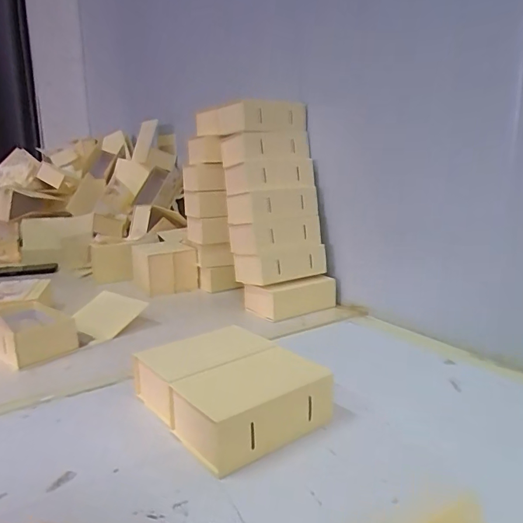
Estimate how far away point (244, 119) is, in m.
0.962
